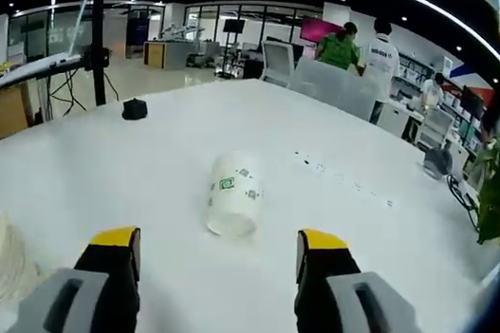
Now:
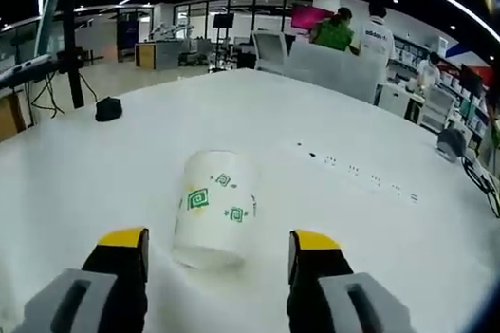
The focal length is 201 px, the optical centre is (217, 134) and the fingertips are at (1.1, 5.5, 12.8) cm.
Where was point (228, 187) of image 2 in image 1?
[247, 177]
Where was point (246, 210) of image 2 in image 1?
[258, 192]
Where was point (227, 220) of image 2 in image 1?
[247, 197]
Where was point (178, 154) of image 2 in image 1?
[200, 155]
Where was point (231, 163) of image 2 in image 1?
[249, 161]
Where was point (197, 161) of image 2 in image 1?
[226, 158]
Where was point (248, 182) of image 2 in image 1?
[260, 175]
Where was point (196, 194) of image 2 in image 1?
[226, 181]
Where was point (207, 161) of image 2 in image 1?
[233, 158]
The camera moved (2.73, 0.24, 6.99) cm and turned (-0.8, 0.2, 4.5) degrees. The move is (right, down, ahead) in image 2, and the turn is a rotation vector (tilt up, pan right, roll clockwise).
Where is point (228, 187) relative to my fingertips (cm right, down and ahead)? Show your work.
In image 1: (247, 177)
Lens distortion: too large to triangulate
Depth by eye ≈ 14.0 cm
Right of the camera = (x − centre x) × depth / focal length = (228 − 217) × 14.0 / 201 = 0.8 cm
Down from the camera = (y − centre y) × depth / focal length = (187 − 134) × 14.0 / 201 = 3.7 cm
Offset = (right, down, depth) − fingertips = (0.8, 3.7, 14.0) − (1.1, 5.5, 12.8) = (-0.3, -1.8, 1.2) cm
If I closed now, would that point be between the fingertips? maybe
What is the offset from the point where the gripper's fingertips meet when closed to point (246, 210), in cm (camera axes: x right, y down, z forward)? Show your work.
In image 1: (258, 192)
Lens distortion: small
Corrected for the turn = (258, 192) rotated by (0.8, -0.2, -4.5) degrees = (261, 186)
Parallax in y = 186 − 210 = -24 px
Pixels from centre = 186 − 134 = 52 px
Depth = (focal length × move down − pixels from centre × move ahead) / parallax = (201 × 0.24 − 52 × 6.99) / (-24) = (48.24 − 363.48) / (-24) = -315.24 / (-24) = 13.1 cm
Right of the camera ≈ 2.0 cm
Down from the camera ≈ 5.2 cm
Offset = (right, down, depth) − fingertips = (2.0, 5.2, 13.1) − (1.1, 5.5, 12.8) = (0.9, -0.3, 0.3) cm
If I closed now, would that point be between the fingertips? yes
